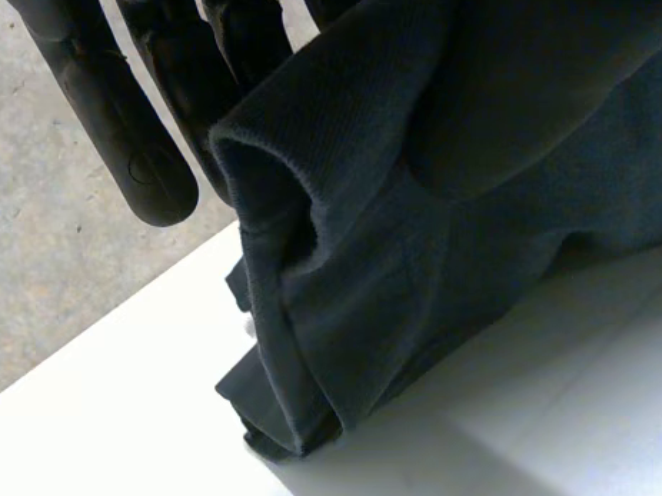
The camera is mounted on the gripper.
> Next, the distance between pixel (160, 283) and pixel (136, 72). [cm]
24.6
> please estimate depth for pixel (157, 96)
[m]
0.643
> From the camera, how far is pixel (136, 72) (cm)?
62.9
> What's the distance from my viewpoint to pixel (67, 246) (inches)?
24.6
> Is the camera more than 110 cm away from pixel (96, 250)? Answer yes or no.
no
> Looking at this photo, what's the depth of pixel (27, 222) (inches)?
23.8
